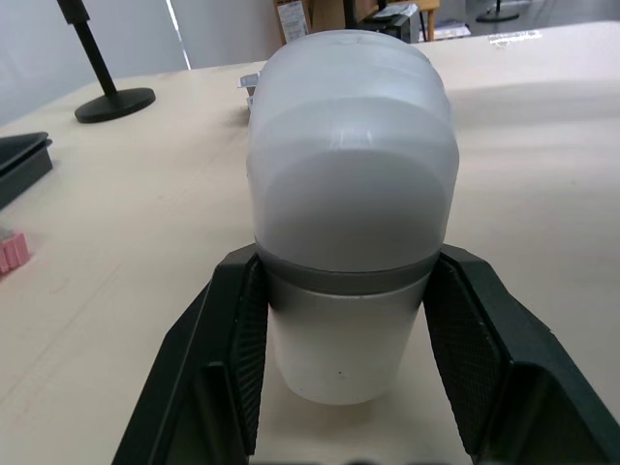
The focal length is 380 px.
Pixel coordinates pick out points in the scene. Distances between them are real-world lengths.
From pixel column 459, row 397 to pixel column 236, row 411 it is 4.3 centimetres.
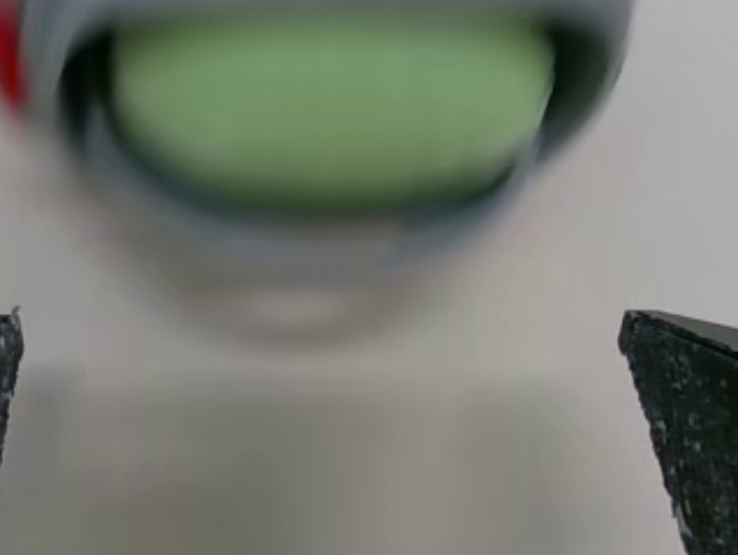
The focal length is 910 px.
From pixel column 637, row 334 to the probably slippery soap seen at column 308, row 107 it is 4.5 centimetres.
